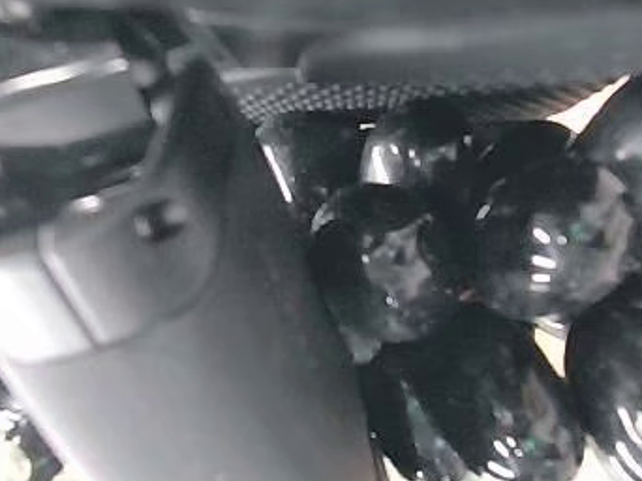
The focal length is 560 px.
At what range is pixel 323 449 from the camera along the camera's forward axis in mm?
69

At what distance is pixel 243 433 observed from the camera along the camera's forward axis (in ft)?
0.20

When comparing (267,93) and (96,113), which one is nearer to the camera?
(96,113)

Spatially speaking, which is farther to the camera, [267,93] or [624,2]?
[267,93]

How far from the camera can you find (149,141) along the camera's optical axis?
52 millimetres

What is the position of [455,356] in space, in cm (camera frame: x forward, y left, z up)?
(8.4, -2.0, -1.8)

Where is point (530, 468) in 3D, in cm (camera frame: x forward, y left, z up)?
(7.9, -3.1, -3.4)

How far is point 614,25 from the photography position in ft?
0.17

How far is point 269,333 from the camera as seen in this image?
0.06m

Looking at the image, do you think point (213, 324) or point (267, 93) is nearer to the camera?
point (213, 324)

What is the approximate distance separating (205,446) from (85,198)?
0.094ft

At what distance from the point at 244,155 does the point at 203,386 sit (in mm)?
24

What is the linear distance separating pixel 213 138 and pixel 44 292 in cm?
2.1

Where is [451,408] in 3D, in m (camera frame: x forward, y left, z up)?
(0.084, -0.020, -0.026)

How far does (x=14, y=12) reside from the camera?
46 mm

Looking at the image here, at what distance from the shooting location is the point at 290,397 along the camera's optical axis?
2.52 inches

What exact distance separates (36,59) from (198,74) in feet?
0.04

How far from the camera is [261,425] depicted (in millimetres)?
62

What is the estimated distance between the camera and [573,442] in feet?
0.26

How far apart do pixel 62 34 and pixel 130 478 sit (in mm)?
43
